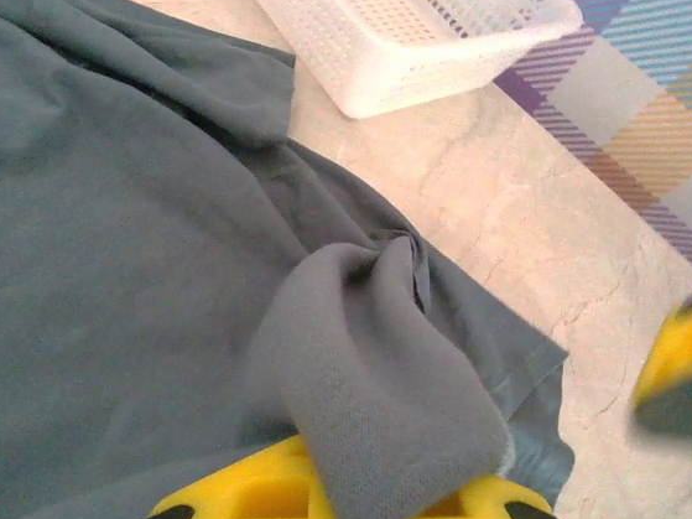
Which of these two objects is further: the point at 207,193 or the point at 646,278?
the point at 646,278

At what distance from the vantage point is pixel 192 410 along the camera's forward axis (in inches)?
10.39

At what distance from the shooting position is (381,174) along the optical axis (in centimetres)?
40.6

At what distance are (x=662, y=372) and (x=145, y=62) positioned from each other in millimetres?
341

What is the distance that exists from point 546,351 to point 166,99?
31.8cm

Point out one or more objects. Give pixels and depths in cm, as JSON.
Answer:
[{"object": "dark slate-grey soft-cloth t-shirt", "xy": [115, 278], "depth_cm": 28.7}]

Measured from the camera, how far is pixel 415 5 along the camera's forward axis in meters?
0.553

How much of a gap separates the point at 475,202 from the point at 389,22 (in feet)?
0.762

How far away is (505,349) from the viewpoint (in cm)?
33.3

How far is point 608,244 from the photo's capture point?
0.463 meters

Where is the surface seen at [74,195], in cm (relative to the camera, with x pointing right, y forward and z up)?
(-17.1, 30.4, 4.1)

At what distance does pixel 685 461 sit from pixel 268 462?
412 millimetres

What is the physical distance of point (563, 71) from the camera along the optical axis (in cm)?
55.7

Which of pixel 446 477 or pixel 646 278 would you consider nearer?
pixel 446 477

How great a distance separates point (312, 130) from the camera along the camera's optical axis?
404mm

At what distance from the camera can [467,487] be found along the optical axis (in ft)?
0.220

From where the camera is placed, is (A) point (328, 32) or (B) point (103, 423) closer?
(B) point (103, 423)

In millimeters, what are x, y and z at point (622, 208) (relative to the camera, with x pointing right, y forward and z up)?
(287, 501, 53)
